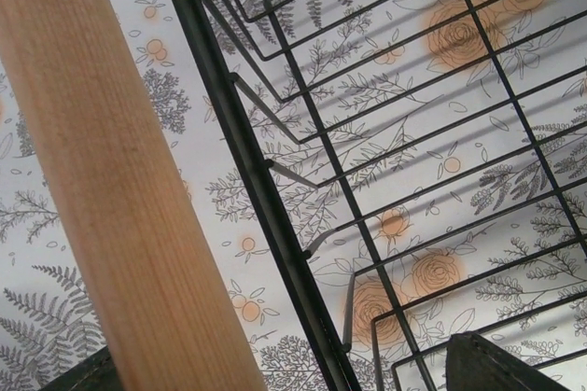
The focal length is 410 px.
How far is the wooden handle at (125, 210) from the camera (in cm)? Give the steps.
Physical size ≈ 2.0 cm
Edges: (66, 234), (183, 187)
Apparent size = sqrt((183 - 66)^2 + (234 - 187)^2) = 126 px
Distance = focal length * physical size / apparent size = 410 * 2.0 / 126 = 6.5 cm
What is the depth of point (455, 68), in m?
0.236
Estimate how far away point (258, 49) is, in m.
0.256
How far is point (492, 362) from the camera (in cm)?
7.3
